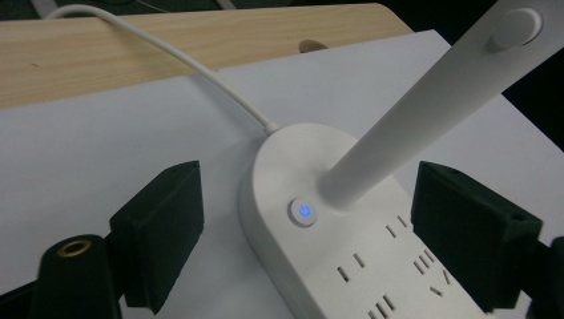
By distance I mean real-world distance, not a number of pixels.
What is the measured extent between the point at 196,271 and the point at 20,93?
158 millimetres

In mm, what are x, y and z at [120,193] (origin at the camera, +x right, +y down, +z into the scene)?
(-85, 18, 151)

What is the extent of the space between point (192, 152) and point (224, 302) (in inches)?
3.47

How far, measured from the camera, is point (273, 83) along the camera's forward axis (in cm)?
24.2

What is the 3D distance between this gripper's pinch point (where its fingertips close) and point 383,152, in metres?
0.036

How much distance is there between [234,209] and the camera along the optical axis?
170 millimetres

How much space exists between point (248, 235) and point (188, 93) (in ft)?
0.356

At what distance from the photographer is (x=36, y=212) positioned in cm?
13.3

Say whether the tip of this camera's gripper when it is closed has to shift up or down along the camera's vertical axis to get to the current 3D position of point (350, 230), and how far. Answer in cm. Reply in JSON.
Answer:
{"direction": "down", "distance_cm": 3.1}

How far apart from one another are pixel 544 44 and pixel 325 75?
8.16 inches

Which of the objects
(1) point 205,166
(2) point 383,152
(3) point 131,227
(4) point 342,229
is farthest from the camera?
(1) point 205,166

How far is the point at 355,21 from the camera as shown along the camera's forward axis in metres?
0.409

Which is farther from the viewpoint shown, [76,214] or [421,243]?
[421,243]

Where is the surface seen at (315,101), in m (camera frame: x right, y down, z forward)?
(0.029, -0.050, 0.250)

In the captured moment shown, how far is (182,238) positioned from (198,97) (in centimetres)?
14.1

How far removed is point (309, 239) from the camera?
0.144 metres

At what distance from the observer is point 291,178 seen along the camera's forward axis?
159 millimetres

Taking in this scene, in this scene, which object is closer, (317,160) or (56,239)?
(56,239)

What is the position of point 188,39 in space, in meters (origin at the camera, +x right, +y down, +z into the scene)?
(-0.085, -0.109, 0.261)

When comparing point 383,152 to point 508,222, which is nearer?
point 508,222

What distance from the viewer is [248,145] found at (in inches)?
7.80

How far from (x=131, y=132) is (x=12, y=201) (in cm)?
6.3

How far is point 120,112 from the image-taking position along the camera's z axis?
0.175 metres

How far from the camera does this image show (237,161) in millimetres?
188

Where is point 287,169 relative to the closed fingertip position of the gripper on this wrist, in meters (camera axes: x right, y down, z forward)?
(-0.006, -0.002, 0.048)

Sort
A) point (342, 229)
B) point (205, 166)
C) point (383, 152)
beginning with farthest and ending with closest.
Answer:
point (205, 166) → point (342, 229) → point (383, 152)

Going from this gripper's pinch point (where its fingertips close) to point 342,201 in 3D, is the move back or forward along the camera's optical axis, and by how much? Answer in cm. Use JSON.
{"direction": "forward", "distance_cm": 4.1}
